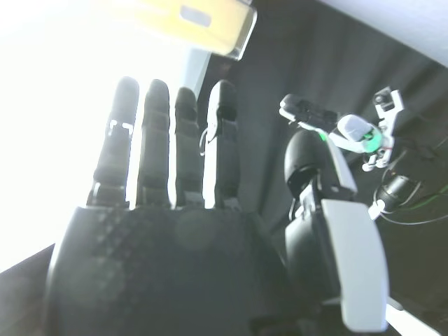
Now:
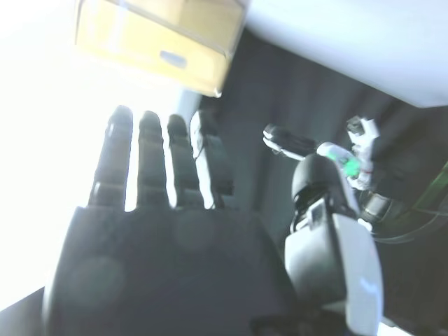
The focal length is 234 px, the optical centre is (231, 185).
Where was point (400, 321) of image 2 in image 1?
[406, 303]
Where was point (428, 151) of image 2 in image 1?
out of view
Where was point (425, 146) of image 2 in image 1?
out of view
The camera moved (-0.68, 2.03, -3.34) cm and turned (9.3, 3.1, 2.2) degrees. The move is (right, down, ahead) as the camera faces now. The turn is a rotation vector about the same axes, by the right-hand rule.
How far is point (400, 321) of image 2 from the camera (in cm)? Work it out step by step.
Match in image 1: (406, 303)
Lens distortion: too large to triangulate
Depth: about 49.8 cm
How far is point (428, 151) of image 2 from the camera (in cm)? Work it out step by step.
Match in image 1: out of view, so can't triangulate
Depth: about 79.2 cm
